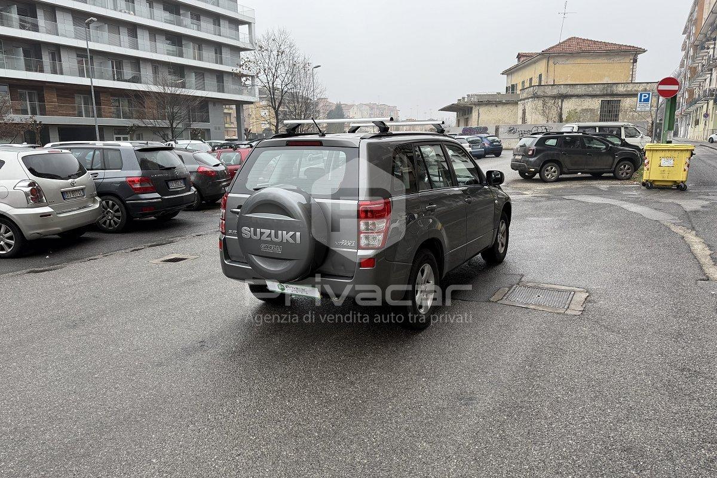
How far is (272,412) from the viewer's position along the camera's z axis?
10.5ft

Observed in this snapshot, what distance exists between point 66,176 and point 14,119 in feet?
106

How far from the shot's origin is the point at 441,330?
4.52 metres

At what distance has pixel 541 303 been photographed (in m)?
5.14

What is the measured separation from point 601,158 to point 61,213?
1672 cm

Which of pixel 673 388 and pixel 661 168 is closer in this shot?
pixel 673 388

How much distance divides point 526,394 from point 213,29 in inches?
2135

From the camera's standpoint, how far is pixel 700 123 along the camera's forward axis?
212 feet

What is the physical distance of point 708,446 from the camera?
2.75 m

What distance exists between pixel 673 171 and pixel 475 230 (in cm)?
1121

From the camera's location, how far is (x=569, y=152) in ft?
57.4

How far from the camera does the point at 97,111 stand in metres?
40.7

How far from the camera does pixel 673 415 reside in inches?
120

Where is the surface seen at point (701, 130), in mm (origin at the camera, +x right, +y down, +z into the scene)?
(43924, -13877, 62750)

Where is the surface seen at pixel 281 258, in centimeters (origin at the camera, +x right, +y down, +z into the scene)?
(-61, 15, 389)

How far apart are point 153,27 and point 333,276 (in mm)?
48390

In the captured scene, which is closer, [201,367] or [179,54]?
[201,367]

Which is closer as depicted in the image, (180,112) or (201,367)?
(201,367)

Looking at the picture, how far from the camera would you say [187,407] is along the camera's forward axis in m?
3.28

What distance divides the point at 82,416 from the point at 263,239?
171cm

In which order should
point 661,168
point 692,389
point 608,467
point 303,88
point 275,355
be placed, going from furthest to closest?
1. point 303,88
2. point 661,168
3. point 275,355
4. point 692,389
5. point 608,467

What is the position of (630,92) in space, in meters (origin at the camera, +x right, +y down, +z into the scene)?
(23.69, -12.74, 42.78)

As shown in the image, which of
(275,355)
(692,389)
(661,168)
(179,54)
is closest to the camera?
(692,389)
